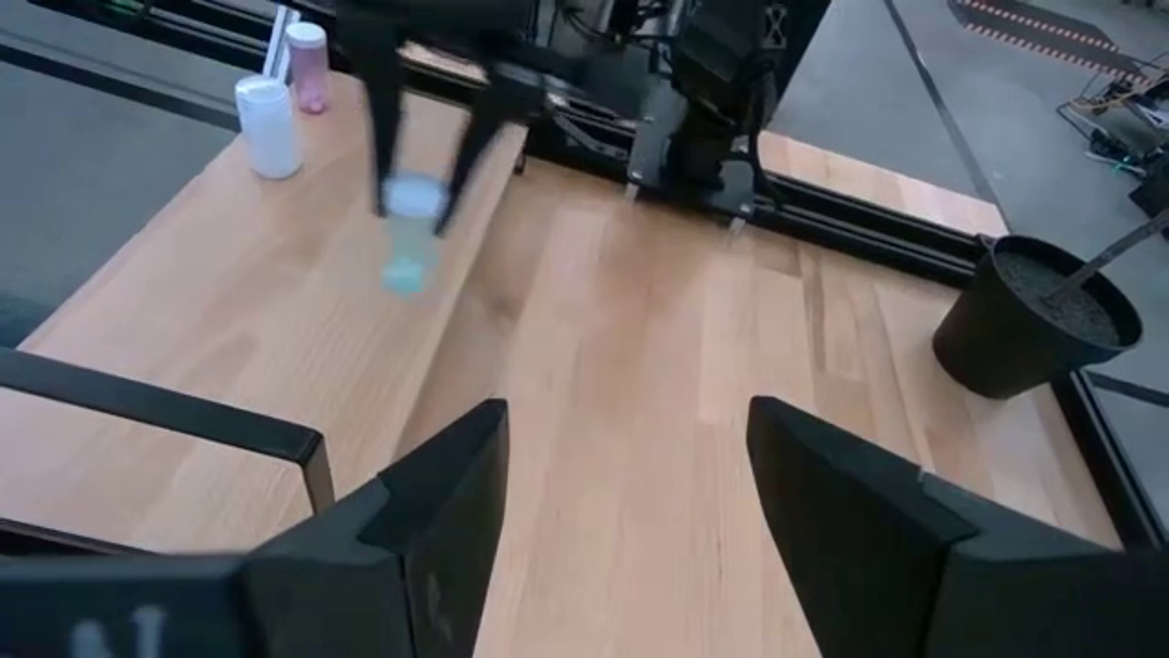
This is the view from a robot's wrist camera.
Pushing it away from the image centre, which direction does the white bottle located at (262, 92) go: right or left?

left

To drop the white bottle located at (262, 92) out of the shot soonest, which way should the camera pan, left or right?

right

